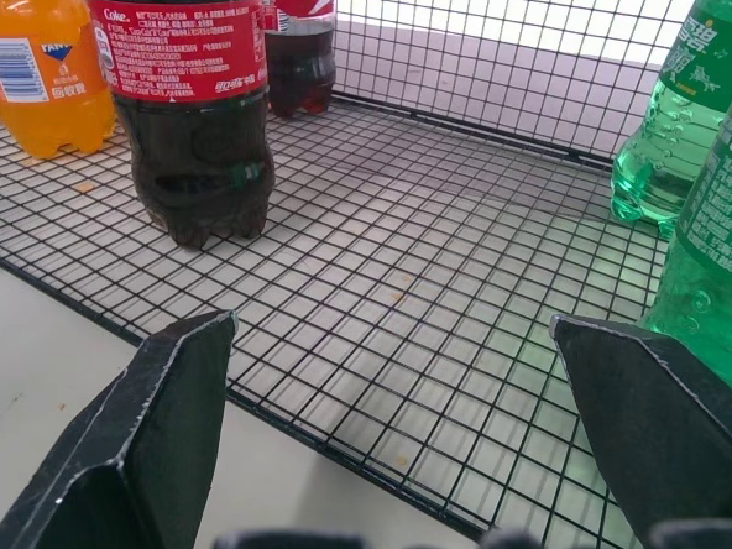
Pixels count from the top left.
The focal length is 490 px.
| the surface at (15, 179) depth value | 270 millimeters |
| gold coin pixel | not in frame |
